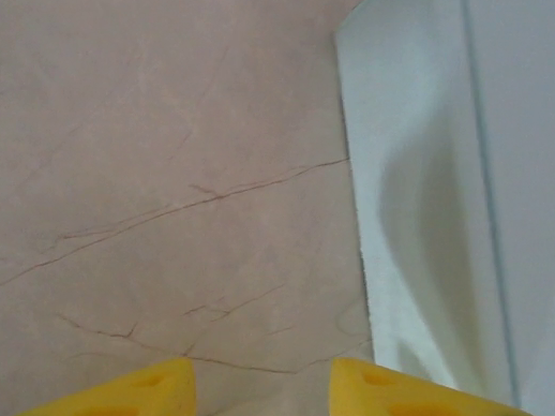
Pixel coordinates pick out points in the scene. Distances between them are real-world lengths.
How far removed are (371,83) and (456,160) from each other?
0.110 feet

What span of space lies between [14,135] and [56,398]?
5.8cm

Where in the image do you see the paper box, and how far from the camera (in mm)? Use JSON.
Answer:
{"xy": [479, 177], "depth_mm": 83}

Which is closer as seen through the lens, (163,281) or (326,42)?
(163,281)

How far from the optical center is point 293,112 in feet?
0.38

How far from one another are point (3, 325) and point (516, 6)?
0.401 ft

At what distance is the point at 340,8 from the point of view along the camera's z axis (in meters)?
0.12

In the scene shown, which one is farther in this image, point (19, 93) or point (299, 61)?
point (299, 61)

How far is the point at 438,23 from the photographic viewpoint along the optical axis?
8.5 centimetres

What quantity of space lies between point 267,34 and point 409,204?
0.06 metres

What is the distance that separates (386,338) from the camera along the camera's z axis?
0.11 meters

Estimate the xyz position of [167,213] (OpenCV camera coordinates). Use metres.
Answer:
(-0.027, 0.001, 0.100)

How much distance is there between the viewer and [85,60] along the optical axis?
0.10m

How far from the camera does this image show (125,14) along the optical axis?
99 millimetres

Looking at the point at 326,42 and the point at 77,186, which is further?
the point at 326,42

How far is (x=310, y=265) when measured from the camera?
115 millimetres

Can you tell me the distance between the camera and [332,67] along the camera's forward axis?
12.1 centimetres

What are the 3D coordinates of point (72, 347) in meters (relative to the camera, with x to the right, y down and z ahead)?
(-0.046, 0.031, 0.091)
